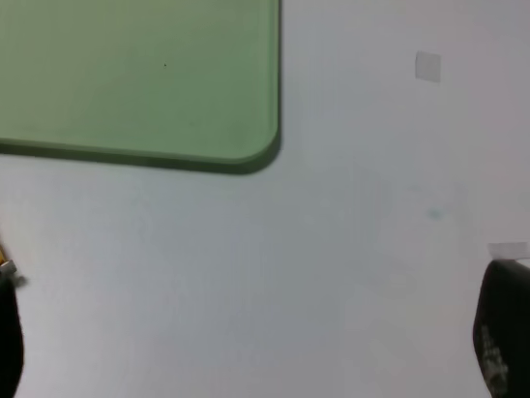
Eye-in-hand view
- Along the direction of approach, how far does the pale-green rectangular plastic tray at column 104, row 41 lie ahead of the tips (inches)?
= 14.4
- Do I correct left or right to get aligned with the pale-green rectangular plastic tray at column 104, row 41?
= left
